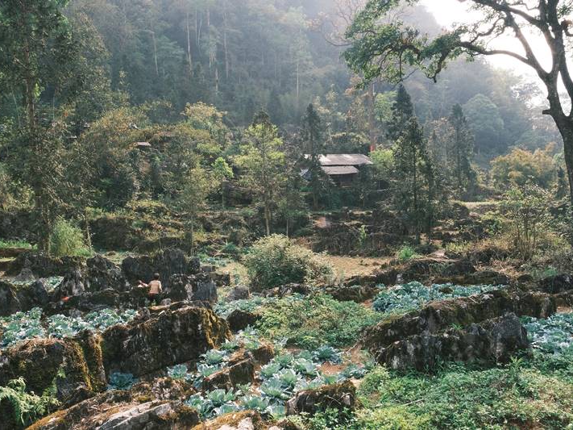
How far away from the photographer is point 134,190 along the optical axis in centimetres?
3076

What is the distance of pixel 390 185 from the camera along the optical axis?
32.3 metres

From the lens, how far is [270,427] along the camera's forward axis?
3.73m

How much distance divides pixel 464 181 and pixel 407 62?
32.1 metres

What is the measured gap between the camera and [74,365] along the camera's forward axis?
509 cm

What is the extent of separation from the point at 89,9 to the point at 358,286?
233ft

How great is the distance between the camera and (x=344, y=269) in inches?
731

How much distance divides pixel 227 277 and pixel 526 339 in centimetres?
1093

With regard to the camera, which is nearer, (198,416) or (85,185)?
(198,416)

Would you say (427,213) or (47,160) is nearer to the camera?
(47,160)

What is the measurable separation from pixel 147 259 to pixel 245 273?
4707 mm

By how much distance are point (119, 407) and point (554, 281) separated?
892cm

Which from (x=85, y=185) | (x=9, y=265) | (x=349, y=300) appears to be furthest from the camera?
(x=85, y=185)

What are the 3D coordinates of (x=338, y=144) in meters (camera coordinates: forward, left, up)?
(51.37, -6.00, 8.24)

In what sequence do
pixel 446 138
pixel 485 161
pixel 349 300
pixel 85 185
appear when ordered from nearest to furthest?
pixel 349 300, pixel 85 185, pixel 446 138, pixel 485 161

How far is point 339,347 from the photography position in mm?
6823

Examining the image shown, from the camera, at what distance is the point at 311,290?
1021cm

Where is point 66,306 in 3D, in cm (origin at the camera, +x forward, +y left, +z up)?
(910, 453, -187)

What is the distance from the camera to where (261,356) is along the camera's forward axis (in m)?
6.00

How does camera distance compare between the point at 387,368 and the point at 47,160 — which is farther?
the point at 47,160

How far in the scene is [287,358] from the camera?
5.86 metres

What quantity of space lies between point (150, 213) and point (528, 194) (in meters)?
21.3

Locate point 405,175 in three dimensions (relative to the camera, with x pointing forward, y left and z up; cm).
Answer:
(2581, -697, 231)
